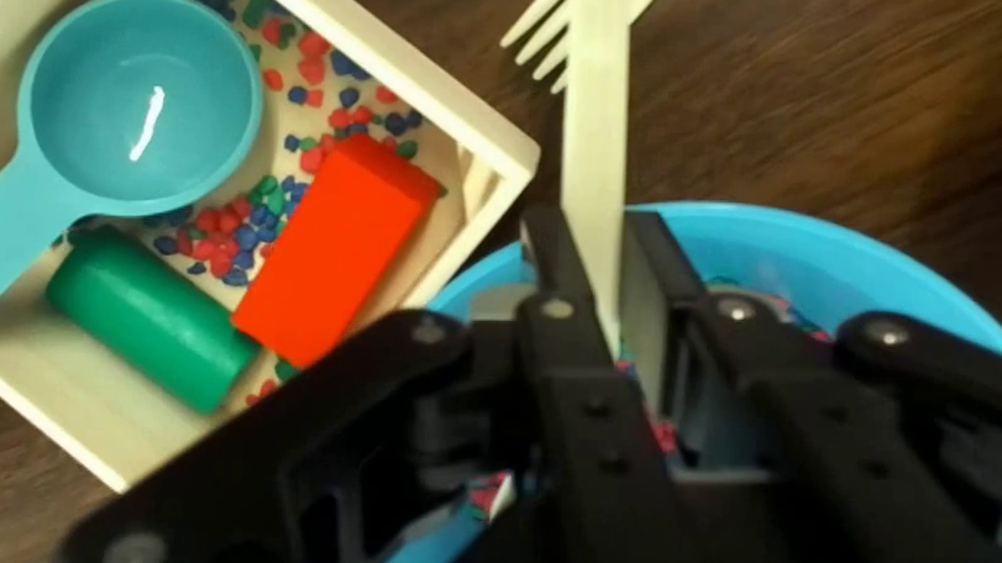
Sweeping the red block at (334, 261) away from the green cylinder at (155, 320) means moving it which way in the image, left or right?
right

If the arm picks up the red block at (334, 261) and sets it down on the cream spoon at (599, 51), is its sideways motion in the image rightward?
yes

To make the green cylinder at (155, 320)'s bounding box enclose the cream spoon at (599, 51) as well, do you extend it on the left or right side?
right

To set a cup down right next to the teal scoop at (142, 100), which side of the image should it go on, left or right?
left

